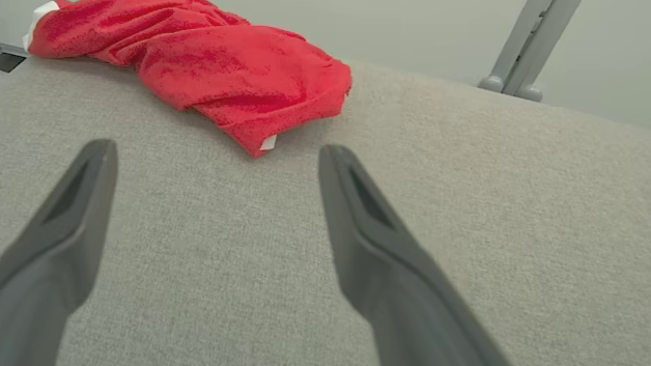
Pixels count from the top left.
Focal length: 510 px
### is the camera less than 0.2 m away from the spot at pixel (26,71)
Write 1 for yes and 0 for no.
0

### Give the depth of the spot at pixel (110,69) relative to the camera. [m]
Looks like 0.43 m.

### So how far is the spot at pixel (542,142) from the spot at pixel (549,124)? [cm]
Straight line: 5 cm.

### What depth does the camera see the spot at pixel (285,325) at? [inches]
I'd estimate 11 in.

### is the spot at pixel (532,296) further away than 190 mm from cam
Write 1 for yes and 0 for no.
1

